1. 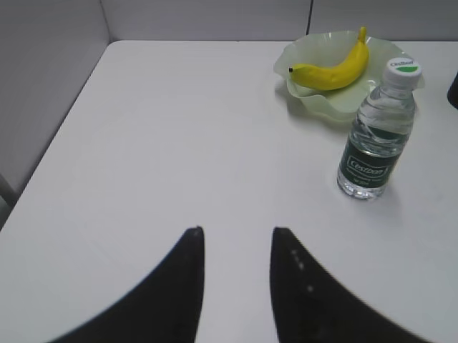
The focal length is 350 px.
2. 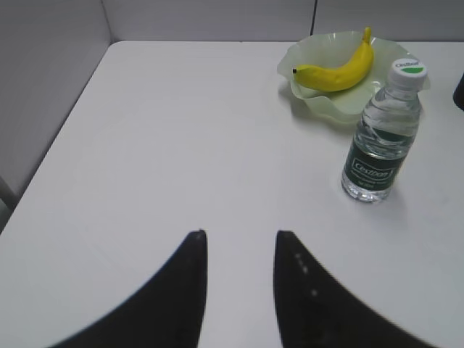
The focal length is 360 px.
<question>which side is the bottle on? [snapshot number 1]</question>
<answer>right</answer>
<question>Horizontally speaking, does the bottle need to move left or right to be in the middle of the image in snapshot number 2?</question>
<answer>left</answer>
